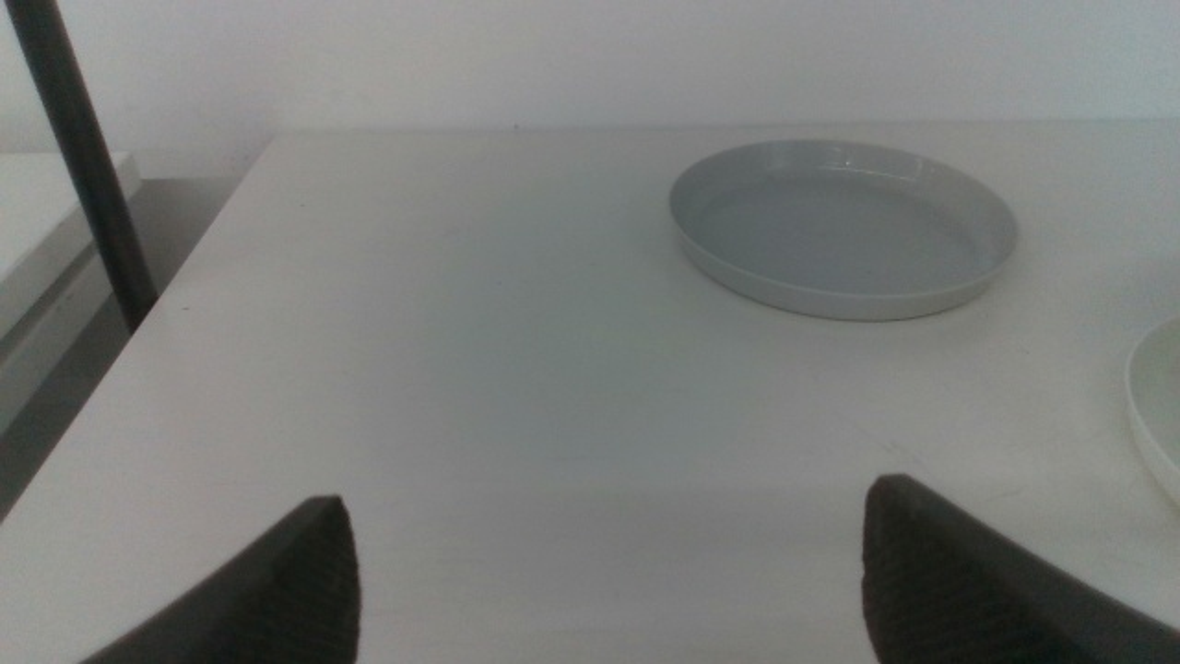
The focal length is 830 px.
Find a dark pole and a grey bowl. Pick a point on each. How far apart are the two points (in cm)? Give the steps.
Dark pole: pixel (93, 187), depth ≈ 40.4 cm
Grey bowl: pixel (841, 229), depth ≈ 48.5 cm
Difference in the image plane ≈ 38.5 cm
Depth difference = 48.5 − 40.4 = 8.1 cm
Distance = √(difference in the image plane² + depth difference²) = √(38.5² + 8.1²) = 39.3 cm
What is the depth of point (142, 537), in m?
0.298
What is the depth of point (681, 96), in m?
0.609
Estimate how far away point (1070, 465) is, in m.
0.321
